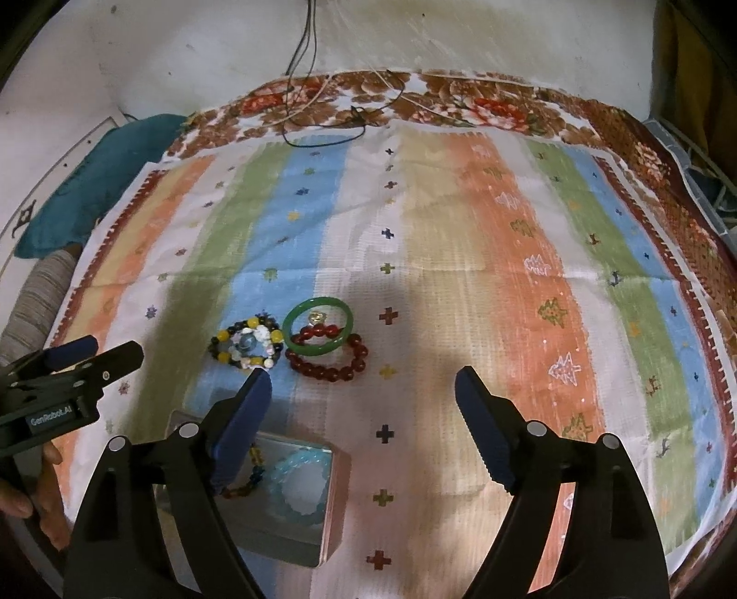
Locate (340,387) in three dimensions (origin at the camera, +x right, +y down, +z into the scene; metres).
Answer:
(-0.025, 0.078, 0.247)

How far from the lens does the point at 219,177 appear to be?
1.597 ft

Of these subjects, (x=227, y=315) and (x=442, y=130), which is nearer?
(x=227, y=315)

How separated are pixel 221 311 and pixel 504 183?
462 mm

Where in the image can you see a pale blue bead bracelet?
[299,484]

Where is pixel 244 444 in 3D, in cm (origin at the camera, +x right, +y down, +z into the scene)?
(-4.3, 5.0, 8.2)

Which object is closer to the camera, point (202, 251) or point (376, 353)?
point (376, 353)

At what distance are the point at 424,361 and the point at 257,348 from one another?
0.17m

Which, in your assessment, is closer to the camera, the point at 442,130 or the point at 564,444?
the point at 564,444

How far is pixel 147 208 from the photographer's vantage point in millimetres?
481

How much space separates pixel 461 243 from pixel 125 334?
1.558ft

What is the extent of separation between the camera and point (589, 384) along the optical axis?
218 millimetres

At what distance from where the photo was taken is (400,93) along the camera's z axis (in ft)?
1.96

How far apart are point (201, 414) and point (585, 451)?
0.30 m

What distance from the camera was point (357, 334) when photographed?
0.27 m

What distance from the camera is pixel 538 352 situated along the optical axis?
9.72 inches

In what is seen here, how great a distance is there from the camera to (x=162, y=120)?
0.60 metres

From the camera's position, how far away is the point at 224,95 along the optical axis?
683mm
